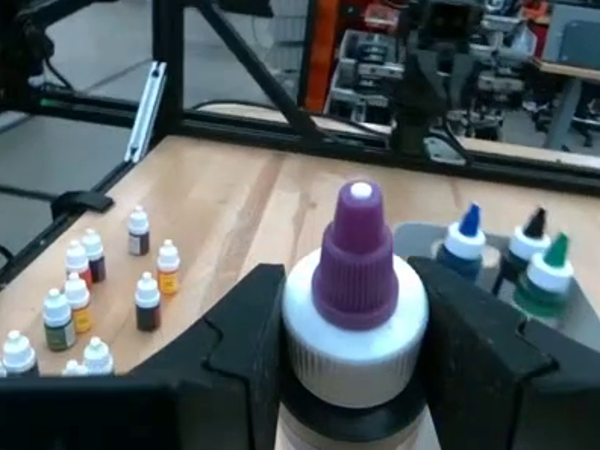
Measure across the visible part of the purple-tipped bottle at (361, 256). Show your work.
Real size ≈ 1.2 cm
Edges: (320, 256), (393, 256)
Apparent size = 393 - 320 = 73 px
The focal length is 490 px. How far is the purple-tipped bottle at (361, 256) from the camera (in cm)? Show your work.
Depth = focal length × real size / apparent size = 490 × 1.2 / 73 = 8.1 cm
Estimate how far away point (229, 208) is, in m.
0.565
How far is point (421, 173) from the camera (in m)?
0.709
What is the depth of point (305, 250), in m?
0.505
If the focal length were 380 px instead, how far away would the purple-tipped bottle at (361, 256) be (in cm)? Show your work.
Depth = focal length × real size / apparent size = 380 × 1.2 / 73 = 6.2 cm
